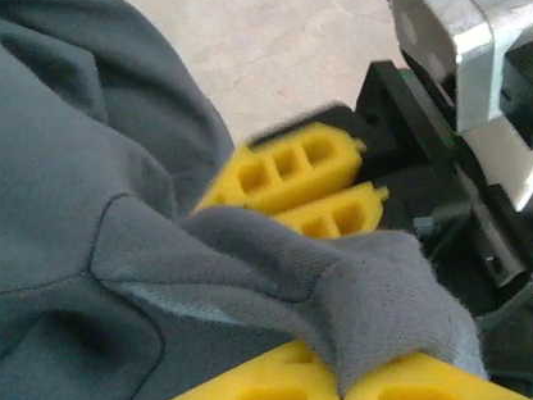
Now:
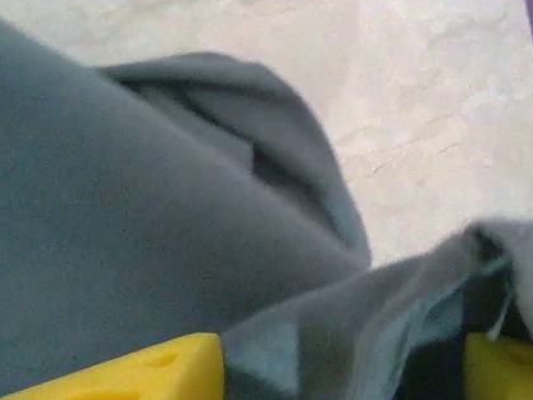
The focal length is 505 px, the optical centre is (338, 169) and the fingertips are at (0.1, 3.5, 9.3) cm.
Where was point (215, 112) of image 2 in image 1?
[46, 25]
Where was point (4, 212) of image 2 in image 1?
out of view
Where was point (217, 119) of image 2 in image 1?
[49, 32]
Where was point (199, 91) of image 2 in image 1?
[22, 8]
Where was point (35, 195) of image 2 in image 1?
out of view
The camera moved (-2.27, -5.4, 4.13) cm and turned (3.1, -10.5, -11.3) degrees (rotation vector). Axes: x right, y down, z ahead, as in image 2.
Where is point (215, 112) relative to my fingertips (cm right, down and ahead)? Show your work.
Same point in image 1: (46, 25)
Lens distortion: small
With the camera's turn undone = (46, 25) rotated by (-3.1, 10.5, 11.3) degrees = (189, 23)
Parallax in y = 23 - 112 = -89 px
Pixels from centre = 23 - 169 = -146 px
Depth = (focal length * move down - pixels from centre * move ahead) / parallax = (505 * (-5.4) - (-146) * 4.13) / (-89) = (-2727 - (-602.98)) / (-89) = -2124.02 / (-89) = 23.9 cm
Right of the camera = (x - centre x) * depth / focal length = (215 - 338) * 23.9 / 505 = -5.8 cm
Down from the camera = (y - centre y) * depth / focal length = (112 - 169) * 23.9 / 505 = -2.7 cm
Offset = (right, down, depth) - fingertips = (-5.8, -2.7, 23.9) - (0.1, 3.5, 9.3) = (-5.9, -6.2, 14.6) cm
Is that point where the fingertips would close? no
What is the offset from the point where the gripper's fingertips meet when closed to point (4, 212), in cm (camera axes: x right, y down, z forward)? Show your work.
Same point in image 1: out of view, so can't triangulate
Depth: about 16.0 cm
Right of the camera = (x - centre x) * depth / focal length = (4 - 338) * 16.0 / 505 = -10.6 cm
Down from the camera = (y - centre y) * depth / focal length = (212 - 169) * 16.0 / 505 = 1.4 cm
Offset = (right, down, depth) - fingertips = (-10.6, 1.4, 16.0) - (0.1, 3.5, 9.3) = (-10.7, -2.1, 6.7) cm
Is that point where the fingertips would close? no
